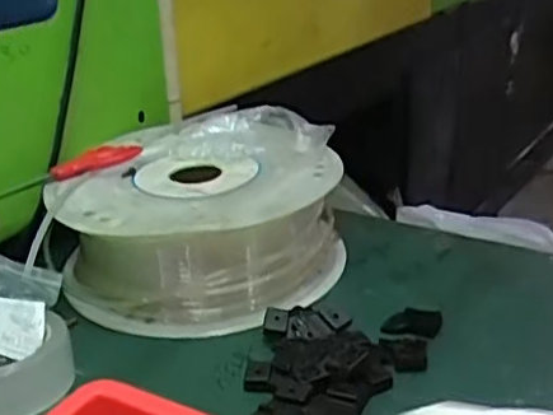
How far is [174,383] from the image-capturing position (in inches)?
25.07

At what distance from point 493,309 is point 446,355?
0.07m

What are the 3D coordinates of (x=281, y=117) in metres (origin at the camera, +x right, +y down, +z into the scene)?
(0.006, -0.103, 0.854)

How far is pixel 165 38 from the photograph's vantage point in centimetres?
95.8

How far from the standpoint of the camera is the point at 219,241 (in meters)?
0.72

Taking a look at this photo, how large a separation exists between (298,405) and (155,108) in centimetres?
50.8

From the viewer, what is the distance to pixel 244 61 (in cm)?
149.5

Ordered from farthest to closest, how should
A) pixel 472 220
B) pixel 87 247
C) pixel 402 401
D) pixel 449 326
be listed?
1. pixel 472 220
2. pixel 87 247
3. pixel 449 326
4. pixel 402 401

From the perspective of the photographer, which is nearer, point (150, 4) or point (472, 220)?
point (150, 4)

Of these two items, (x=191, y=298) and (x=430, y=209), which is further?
(x=430, y=209)

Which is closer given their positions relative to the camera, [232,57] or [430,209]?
[232,57]

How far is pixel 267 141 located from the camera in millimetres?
830

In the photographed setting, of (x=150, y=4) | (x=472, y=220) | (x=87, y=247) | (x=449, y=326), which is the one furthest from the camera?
(x=472, y=220)

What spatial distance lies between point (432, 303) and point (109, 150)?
38.5 cm

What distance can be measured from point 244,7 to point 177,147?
53.2 centimetres

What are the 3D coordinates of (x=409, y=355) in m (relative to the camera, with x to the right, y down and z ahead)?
(0.115, 0.128, 0.640)

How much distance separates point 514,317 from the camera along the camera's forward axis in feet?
2.21

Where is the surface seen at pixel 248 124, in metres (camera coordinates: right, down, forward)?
(-0.032, -0.097, 0.861)

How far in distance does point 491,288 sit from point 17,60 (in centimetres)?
52.7

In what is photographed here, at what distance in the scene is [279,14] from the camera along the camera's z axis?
4.206 ft

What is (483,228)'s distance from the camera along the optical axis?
65.58 inches

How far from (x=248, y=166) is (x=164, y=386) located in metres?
0.26

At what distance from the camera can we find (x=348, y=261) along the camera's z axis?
80.6 cm
